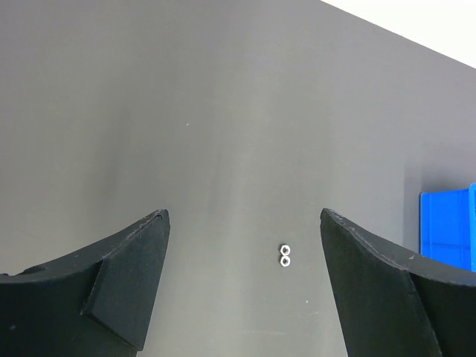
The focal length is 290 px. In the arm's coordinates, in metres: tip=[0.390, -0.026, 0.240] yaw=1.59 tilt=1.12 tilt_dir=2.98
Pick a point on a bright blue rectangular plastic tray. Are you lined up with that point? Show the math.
Bright blue rectangular plastic tray: at (447, 212)
Where the gripper would land if lowered vertically: (183, 232)
Error right in the picture ≈ 0.388 m
Error up in the picture ≈ 0.033 m
Picture right, in the arm's axes = (cos(yaw), sin(yaw)) = (cos(1.59), sin(1.59)) = (-0.019, 1.000)
Picture up, in the arm's axes = (-sin(yaw), cos(yaw)) = (-1.000, -0.019)
Move = error right × picture right + error up × picture up = 0.388 × (-0.019, 1.000) + 0.033 × (-1.000, -0.019) = (-0.040, 0.387) m
Target = tip + move = (0.390, -0.026) + (-0.040, 0.387) = (0.350, 0.361) m
Distance to move = √((-0.040)² + 0.387²) = 0.389 m
Lined up (within 0.02 m)? 0.389 ≥ 0.02, so no
